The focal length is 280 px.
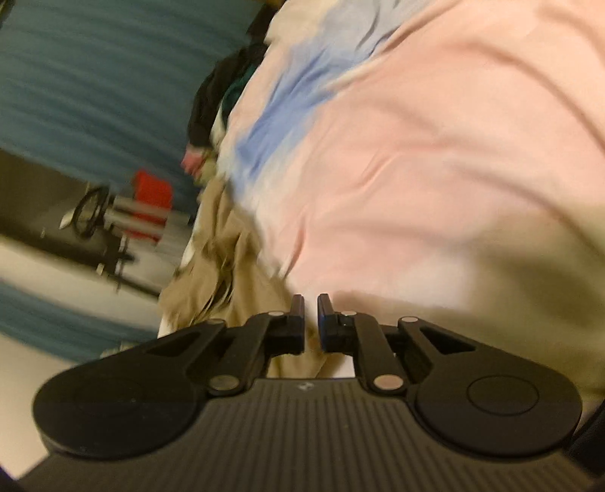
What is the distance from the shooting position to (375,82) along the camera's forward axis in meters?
0.208

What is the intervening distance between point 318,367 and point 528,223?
0.138m

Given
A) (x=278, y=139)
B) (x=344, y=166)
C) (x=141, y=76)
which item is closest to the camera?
(x=344, y=166)

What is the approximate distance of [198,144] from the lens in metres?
1.128

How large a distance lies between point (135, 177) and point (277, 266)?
1139 mm

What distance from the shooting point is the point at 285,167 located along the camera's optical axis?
1.015 ft

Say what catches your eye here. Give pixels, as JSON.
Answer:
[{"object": "tan garment", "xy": [215, 265]}]

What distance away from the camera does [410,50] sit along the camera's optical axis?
7.26 inches

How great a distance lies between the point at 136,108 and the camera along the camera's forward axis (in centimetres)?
124.0

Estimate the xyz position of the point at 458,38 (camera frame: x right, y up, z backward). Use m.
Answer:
(0.109, 0.142, -0.143)

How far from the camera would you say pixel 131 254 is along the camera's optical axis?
1.560 metres

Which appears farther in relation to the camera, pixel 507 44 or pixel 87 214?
pixel 87 214

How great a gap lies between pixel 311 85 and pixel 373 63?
0.115m

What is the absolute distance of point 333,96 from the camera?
0.869 feet

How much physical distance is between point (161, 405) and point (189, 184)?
1.645 meters

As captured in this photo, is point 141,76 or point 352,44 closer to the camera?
point 352,44

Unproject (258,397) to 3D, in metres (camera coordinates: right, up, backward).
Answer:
(-0.010, -0.035, -0.053)

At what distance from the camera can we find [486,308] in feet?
0.339
